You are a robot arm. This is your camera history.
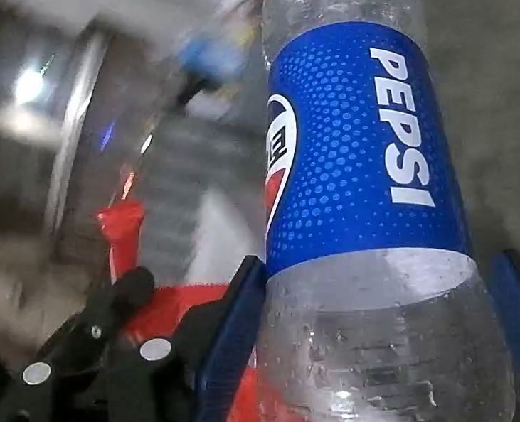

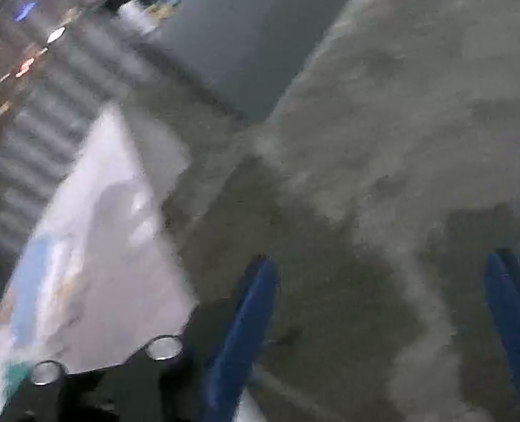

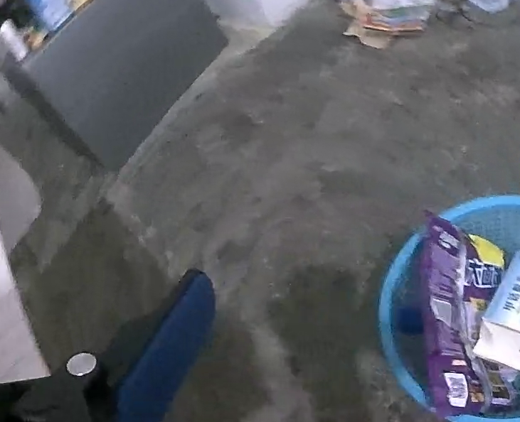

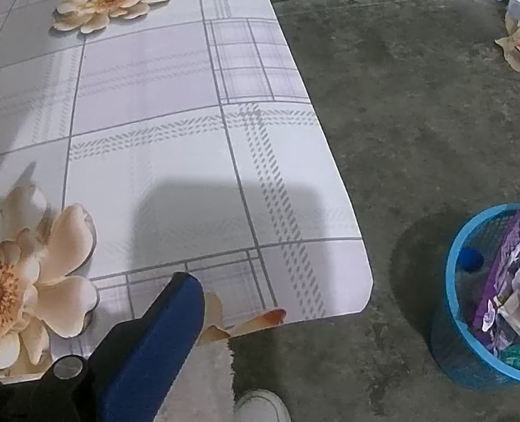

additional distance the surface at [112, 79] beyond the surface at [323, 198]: 0.048 m
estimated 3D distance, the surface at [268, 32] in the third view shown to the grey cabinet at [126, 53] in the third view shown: 0.456 m
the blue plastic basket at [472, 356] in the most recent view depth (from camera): 0.472 m
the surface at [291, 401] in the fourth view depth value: 0.630 m
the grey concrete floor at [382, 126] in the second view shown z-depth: 0.906 m
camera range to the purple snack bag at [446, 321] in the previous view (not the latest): 0.374 m
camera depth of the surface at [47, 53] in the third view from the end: 2.217 m
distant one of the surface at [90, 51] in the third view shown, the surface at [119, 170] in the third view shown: the surface at [119, 170] in the third view shown
